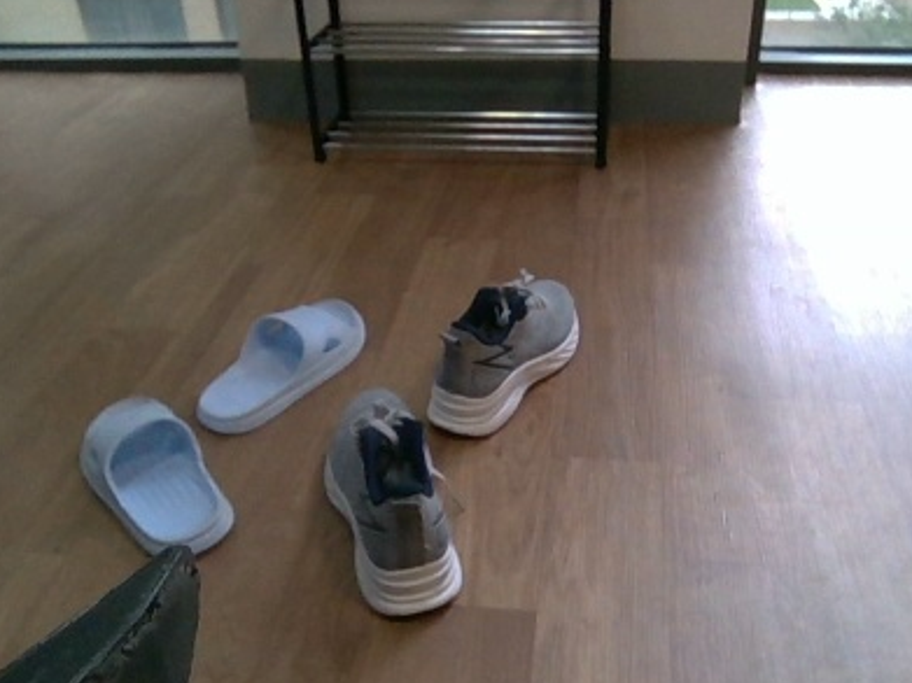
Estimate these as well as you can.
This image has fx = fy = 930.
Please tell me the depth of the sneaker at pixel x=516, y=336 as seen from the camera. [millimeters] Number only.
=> 949
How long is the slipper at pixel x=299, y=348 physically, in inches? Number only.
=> 8.3
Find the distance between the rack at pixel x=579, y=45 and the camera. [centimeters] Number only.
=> 164.0
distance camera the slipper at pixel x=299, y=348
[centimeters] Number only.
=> 100.6
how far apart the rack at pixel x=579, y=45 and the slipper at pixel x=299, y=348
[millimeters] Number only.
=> 912
